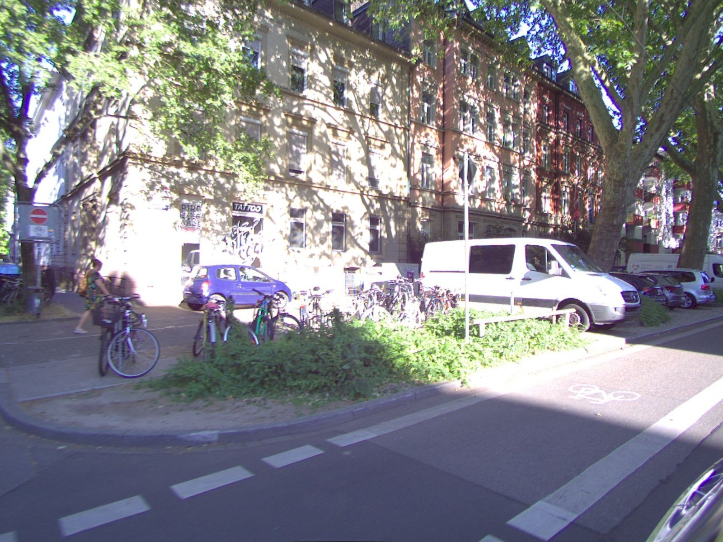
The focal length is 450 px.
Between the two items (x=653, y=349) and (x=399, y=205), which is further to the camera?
(x=399, y=205)

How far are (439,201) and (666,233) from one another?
144ft

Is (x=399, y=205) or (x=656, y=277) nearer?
(x=656, y=277)

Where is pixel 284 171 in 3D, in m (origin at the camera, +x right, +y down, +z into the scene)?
(-3.34, -4.18, 19.39)

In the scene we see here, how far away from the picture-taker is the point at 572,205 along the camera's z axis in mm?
37978

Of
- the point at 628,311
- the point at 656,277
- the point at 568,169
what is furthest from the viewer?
the point at 568,169

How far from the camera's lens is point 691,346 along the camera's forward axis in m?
9.28

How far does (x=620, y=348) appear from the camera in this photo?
9035 mm

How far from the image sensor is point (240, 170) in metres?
12.8

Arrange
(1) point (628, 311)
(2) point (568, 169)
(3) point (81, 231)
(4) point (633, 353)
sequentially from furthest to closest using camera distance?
(2) point (568, 169)
(3) point (81, 231)
(1) point (628, 311)
(4) point (633, 353)

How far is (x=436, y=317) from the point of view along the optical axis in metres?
9.74

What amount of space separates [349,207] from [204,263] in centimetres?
945

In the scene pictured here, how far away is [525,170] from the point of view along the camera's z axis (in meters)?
33.2

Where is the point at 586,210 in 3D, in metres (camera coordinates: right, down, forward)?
(19.51, -5.09, 39.81)

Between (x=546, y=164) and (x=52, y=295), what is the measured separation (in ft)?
109

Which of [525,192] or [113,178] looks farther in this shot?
[525,192]

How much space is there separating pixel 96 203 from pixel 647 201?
54025 mm

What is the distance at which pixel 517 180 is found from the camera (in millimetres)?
31521

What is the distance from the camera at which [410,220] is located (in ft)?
81.6

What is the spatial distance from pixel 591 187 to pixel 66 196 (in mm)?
35493

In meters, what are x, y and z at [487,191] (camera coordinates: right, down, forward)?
(8.04, -4.89, 29.04)

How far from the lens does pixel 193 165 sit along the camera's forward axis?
16.5m

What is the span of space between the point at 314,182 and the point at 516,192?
1718 centimetres
